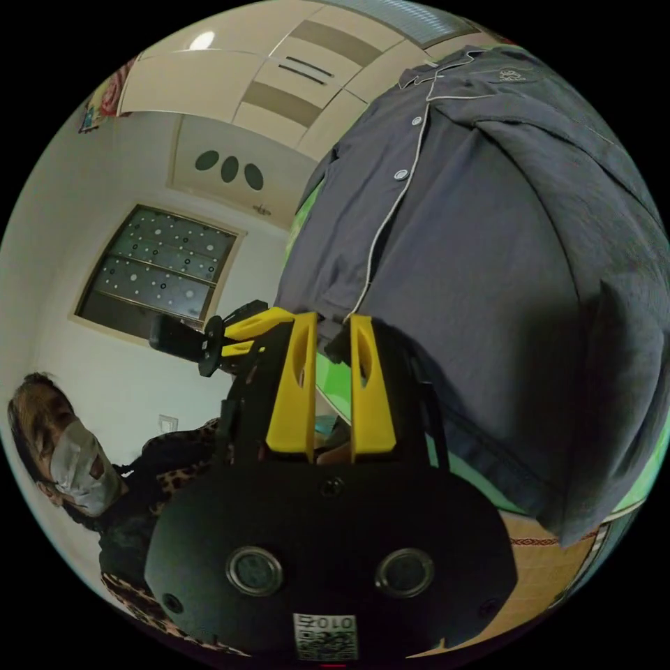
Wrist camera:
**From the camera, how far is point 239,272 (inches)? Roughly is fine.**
Roughly 78 inches.

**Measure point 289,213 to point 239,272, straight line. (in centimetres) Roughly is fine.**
Roughly 93 centimetres.

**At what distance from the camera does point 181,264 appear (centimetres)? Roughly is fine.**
Roughly 165 centimetres.

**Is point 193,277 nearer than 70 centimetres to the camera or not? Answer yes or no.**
No.

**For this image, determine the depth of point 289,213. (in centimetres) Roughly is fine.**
Roughly 205 centimetres.

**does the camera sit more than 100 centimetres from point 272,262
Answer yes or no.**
Yes.

